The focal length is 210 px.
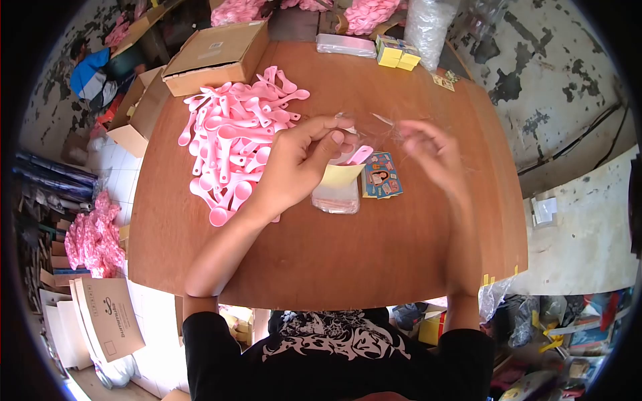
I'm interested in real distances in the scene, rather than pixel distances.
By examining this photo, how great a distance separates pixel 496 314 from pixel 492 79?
1.584 metres

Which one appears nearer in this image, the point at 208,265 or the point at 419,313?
the point at 208,265

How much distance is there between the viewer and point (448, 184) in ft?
0.844

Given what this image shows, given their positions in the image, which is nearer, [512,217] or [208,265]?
[208,265]

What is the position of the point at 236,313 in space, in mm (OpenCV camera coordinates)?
(-435, 501, 801)

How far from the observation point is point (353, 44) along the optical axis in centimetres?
60.9

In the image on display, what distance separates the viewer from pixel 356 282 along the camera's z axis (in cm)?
37.9

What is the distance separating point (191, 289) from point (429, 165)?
0.398 m

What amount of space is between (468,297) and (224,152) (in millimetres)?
547

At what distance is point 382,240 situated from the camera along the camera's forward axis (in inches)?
16.00

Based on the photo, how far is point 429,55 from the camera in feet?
1.720

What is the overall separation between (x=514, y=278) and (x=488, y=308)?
0.142 metres

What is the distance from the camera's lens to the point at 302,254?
15.02 inches

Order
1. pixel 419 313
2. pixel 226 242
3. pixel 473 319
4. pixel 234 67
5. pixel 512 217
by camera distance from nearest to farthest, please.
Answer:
pixel 226 242 → pixel 473 319 → pixel 234 67 → pixel 512 217 → pixel 419 313

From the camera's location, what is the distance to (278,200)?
21.2 centimetres

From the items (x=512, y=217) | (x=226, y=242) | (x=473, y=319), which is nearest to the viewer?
(x=226, y=242)

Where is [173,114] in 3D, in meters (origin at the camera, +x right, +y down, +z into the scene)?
(-0.441, -0.259, 0.419)

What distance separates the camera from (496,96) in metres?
0.980

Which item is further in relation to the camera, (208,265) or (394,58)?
(394,58)

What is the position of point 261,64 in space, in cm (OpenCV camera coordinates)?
(-20.3, -42.2, 48.9)

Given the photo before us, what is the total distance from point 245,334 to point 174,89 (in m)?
1.081

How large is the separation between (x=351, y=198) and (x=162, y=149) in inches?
19.46

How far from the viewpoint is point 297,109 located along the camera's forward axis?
1.490ft
